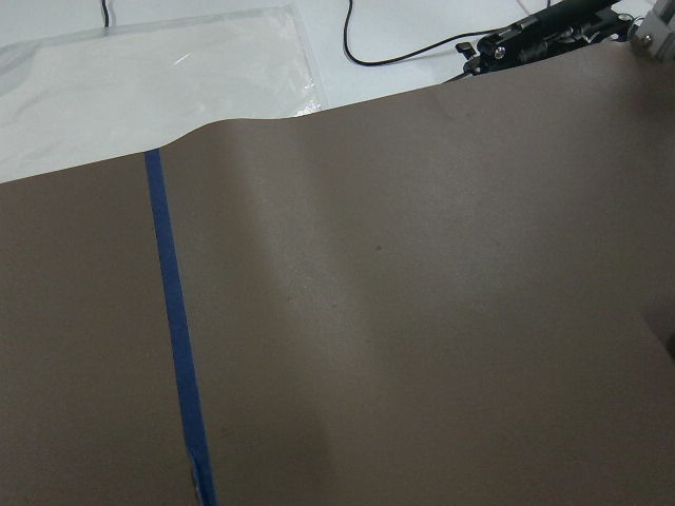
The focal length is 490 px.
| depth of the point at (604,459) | 0.233m |
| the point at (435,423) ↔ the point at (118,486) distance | 0.154m |
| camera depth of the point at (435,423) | 0.243m |
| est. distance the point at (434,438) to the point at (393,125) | 0.204m |
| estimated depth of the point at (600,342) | 0.261m |
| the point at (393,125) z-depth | 0.338m |
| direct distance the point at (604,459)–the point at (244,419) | 0.175m |
